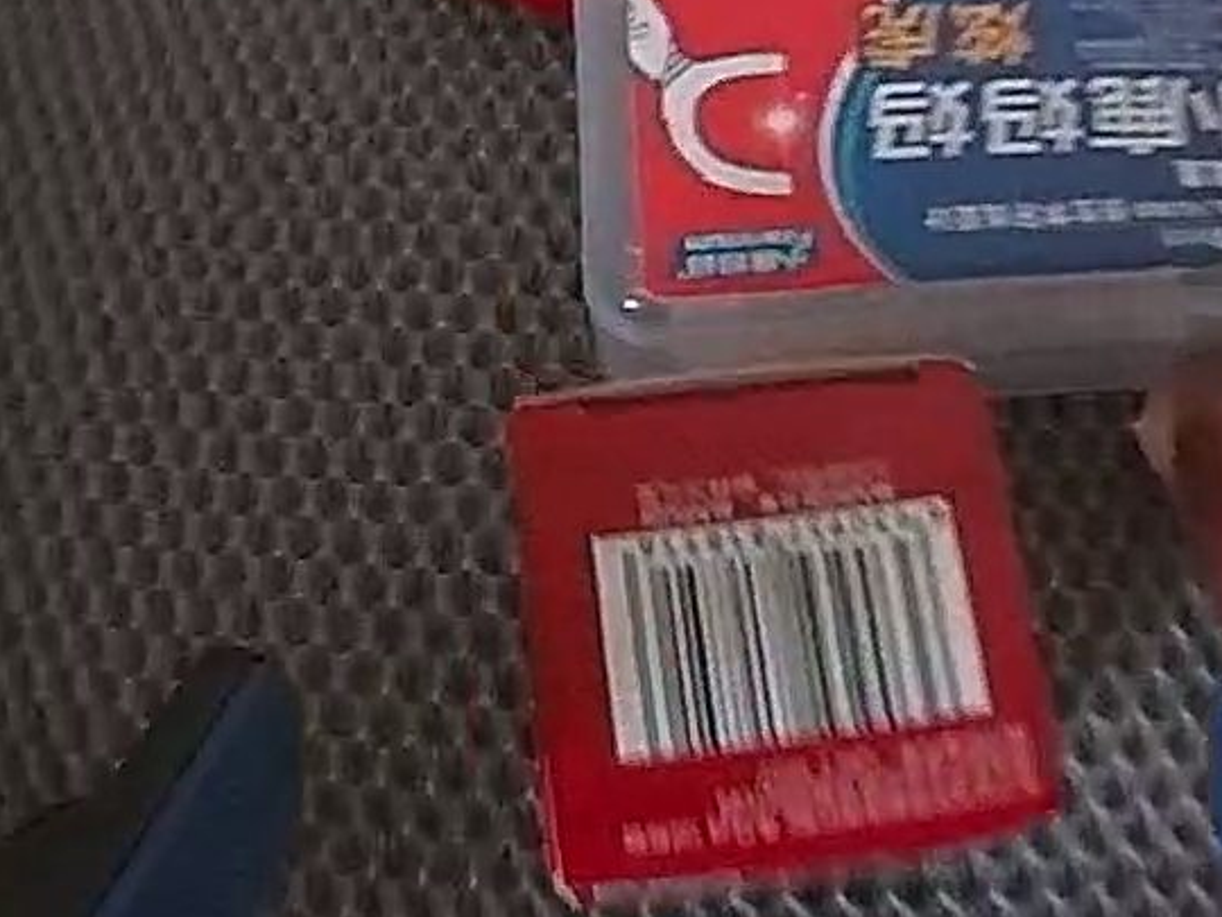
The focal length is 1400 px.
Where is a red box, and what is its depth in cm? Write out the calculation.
Location: (779, 628)
Edges: (531, 653), (1030, 598)
Apparent span = √((1030 - 531)² + (653 - 598)²) = 502 px
Real span ≈ 4.8 cm
Depth = focal length · real span / apparent span = 1400 · 4.8 / 502 = 13.4 cm
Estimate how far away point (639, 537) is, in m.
0.133
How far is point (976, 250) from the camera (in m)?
0.157
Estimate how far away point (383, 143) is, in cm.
20.4
